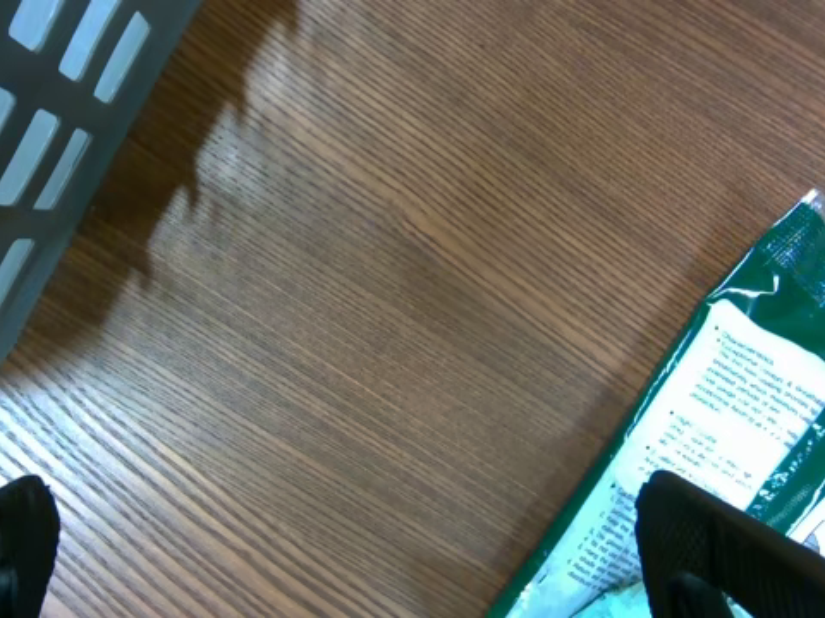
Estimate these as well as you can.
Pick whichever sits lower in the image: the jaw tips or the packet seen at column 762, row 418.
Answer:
the jaw tips
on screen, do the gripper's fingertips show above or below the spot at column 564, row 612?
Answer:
above
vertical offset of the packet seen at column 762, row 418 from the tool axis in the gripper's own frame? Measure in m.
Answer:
down 0.05
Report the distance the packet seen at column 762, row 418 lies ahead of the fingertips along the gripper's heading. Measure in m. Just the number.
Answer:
0.09
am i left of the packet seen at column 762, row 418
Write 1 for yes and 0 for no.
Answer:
1
